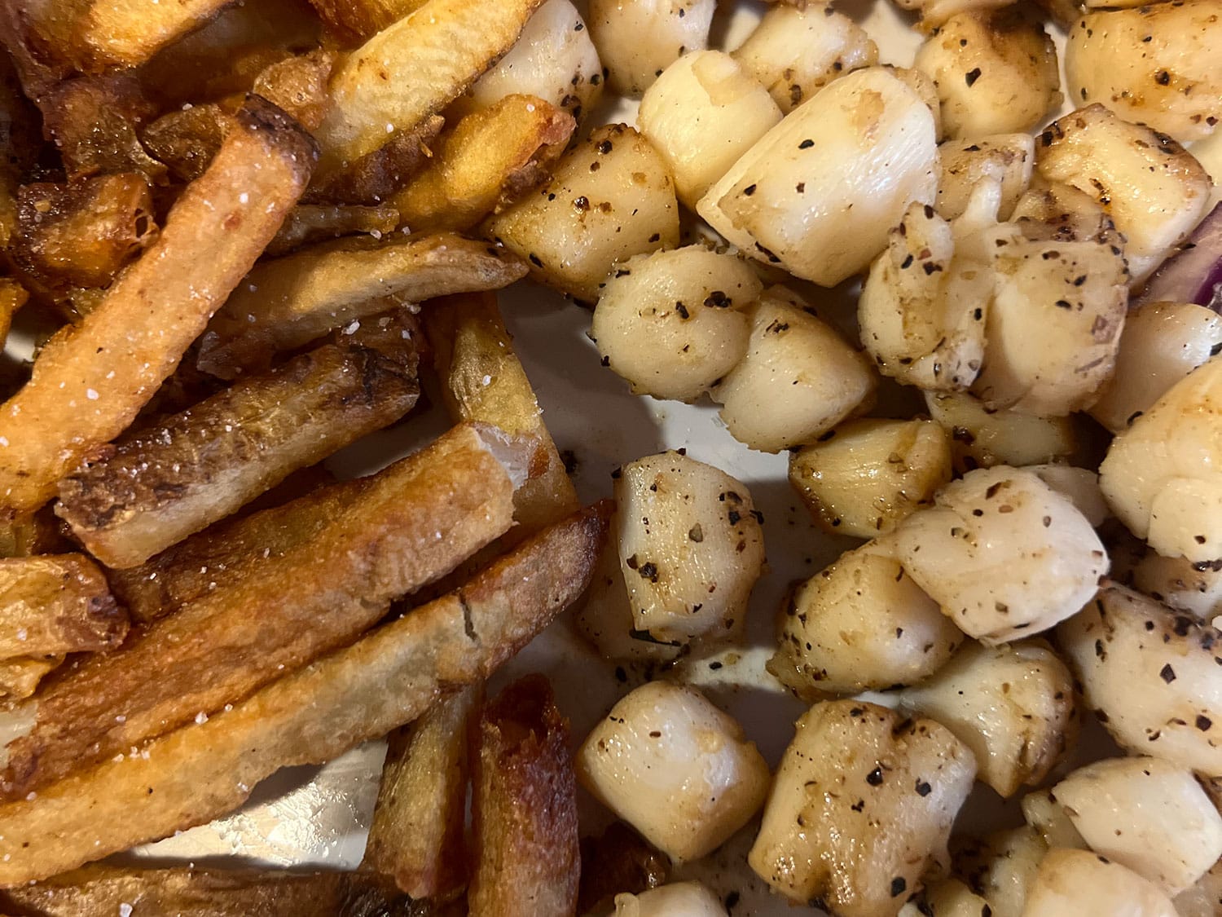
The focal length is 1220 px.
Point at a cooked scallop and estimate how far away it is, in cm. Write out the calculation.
Position in the image: (831, 178)
Edges: (738, 246), (926, 107)
Span in pixels = √((926 − 738)² + (246 − 107)²) = 234 px
Physical span ≈ 3.3 cm
Depth = focal length × physical span ÷ span in pixels = 1220 × 3.3 ÷ 234 = 17.2 cm
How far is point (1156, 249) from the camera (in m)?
0.182
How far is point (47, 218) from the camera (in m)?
0.162
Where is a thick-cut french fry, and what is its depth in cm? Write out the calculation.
Position in the image: (239, 444)
Edges: (73, 532), (415, 349)
Span in pixels = √((415 − 73)² + (532 − 349)²) = 388 px
Physical span ≈ 5.2 cm
Depth = focal length × physical span ÷ span in pixels = 1220 × 5.2 ÷ 388 = 16.4 cm
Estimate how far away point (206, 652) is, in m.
0.157
